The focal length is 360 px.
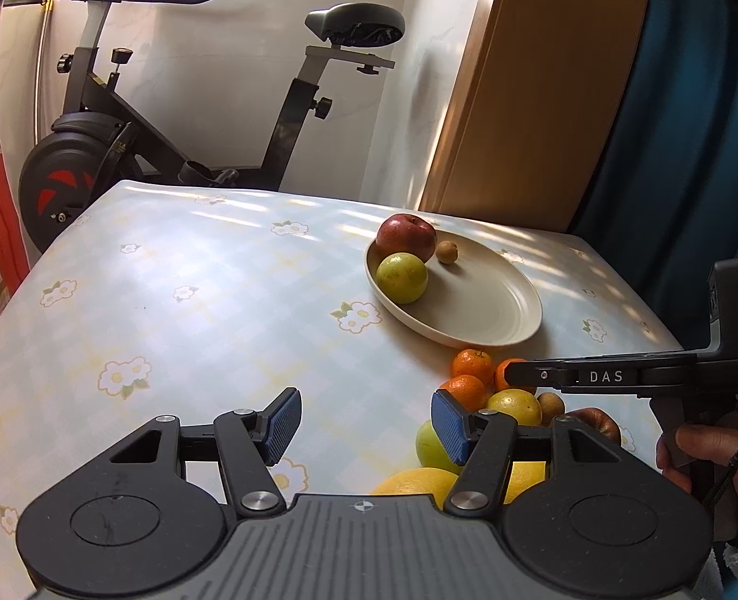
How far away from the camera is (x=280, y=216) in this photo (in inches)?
17.45

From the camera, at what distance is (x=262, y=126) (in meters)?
0.977

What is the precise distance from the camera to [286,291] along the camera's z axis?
33.1 cm

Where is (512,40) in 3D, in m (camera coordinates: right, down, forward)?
(0.218, -0.398, 0.404)

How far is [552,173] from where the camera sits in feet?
1.882

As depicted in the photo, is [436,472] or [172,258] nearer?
[436,472]

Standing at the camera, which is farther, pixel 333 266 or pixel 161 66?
pixel 161 66

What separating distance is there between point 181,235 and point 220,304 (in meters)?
0.137

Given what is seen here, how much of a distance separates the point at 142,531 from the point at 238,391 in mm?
202

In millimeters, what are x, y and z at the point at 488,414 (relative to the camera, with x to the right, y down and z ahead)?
(37, 35, 102)

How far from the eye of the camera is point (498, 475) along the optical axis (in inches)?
2.66

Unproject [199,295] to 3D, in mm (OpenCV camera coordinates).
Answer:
(-155, -5, 301)

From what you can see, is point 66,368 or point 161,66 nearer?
point 66,368

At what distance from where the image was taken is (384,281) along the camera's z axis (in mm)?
321

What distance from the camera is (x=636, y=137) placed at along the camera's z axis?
0.502 meters

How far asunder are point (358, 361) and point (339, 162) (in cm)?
95.7

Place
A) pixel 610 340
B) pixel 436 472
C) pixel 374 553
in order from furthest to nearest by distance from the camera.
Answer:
pixel 610 340, pixel 436 472, pixel 374 553

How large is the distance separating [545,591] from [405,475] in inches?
5.64

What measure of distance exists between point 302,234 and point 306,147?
29.89 inches

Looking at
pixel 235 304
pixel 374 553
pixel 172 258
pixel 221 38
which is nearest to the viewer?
pixel 374 553

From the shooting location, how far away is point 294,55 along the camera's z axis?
0.852 metres

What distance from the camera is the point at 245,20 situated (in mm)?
746

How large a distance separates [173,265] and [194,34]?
2.979 ft
